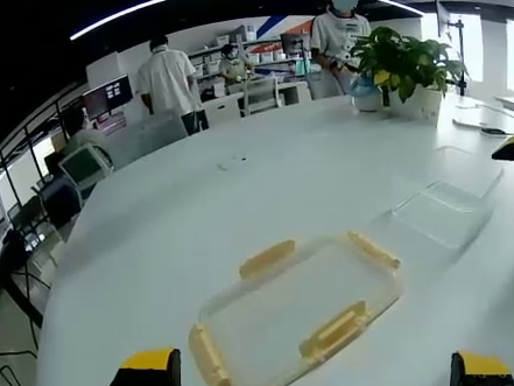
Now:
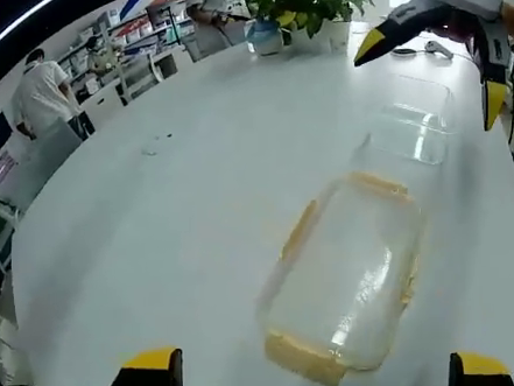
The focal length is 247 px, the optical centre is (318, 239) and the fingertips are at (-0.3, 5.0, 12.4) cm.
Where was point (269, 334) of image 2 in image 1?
[195, 325]
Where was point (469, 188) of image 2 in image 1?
[477, 279]
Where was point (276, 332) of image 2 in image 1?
[200, 327]
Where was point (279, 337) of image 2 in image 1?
[198, 330]
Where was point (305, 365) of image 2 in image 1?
[204, 364]
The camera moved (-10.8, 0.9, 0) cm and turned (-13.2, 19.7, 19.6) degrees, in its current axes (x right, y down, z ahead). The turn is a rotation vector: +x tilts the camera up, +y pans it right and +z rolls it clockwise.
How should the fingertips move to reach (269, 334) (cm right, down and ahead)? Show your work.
Match in image 1: (195, 325)
Lens distortion: too large to triangulate
Depth by eye ≈ 16.5 cm
Right of the camera ≈ -3.5 cm
Down from the camera ≈ 6.8 cm
From the fingertips = (right, down, depth) - fingertips = (-3.5, 6.8, 16.5) - (-0.3, 5.0, 12.4) = (-3.2, 1.8, 4.1) cm
Would the fingertips close on that exact spot? no
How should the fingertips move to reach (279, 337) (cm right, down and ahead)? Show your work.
Match in image 1: (198, 330)
Lens distortion: too large to triangulate
Depth by eye ≈ 16.3 cm
Right of the camera ≈ -2.8 cm
Down from the camera ≈ 6.9 cm
From the fingertips = (right, down, depth) - fingertips = (-2.8, 6.9, 16.3) - (-0.3, 5.0, 12.4) = (-2.5, 1.9, 3.9) cm
Would the fingertips close on that exact spot? no
